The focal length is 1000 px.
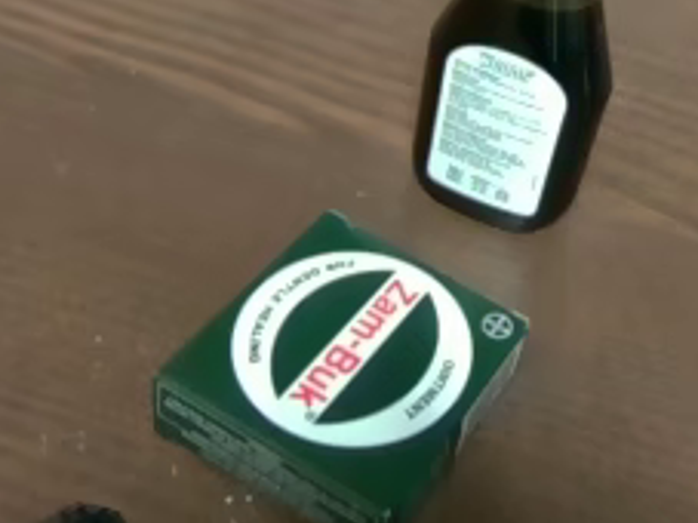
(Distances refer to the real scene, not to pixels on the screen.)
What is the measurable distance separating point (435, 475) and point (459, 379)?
0.074 ft

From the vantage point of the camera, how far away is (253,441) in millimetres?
234

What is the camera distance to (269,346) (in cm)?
24.4

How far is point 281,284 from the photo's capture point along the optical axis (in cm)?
25.6

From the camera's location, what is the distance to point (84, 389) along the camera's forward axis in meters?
0.266

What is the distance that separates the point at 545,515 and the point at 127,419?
0.104 m

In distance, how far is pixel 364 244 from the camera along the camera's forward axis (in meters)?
0.265

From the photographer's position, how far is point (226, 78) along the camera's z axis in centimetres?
34.2

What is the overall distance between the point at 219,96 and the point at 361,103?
45 millimetres

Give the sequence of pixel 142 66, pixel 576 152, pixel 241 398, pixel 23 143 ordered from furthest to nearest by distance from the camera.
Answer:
pixel 142 66
pixel 23 143
pixel 576 152
pixel 241 398

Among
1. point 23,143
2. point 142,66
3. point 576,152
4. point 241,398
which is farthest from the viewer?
point 142,66

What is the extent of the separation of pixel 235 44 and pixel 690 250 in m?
0.168

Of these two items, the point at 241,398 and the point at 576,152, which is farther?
the point at 576,152

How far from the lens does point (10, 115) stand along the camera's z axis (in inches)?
12.73

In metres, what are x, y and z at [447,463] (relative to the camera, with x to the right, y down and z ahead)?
(0.024, 0.048, 0.242)

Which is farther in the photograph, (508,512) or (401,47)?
(401,47)

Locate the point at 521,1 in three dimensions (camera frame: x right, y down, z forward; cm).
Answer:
(4.3, -6.5, 24.5)

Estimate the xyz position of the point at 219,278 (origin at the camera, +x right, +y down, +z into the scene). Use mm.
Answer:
(-33, 4, 289)

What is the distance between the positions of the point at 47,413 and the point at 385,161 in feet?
0.399

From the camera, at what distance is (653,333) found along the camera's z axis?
0.284 meters

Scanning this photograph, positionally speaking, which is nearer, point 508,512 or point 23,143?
point 508,512

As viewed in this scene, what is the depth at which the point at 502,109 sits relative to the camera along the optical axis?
0.269 metres

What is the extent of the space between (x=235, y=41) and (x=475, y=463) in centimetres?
17.4
